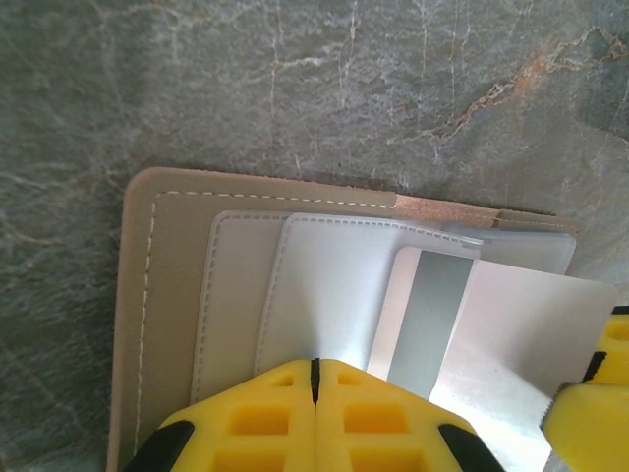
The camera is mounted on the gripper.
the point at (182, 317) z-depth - 7.1 centimeters
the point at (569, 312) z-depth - 8.7 centimeters
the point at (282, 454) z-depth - 5.7 centimeters
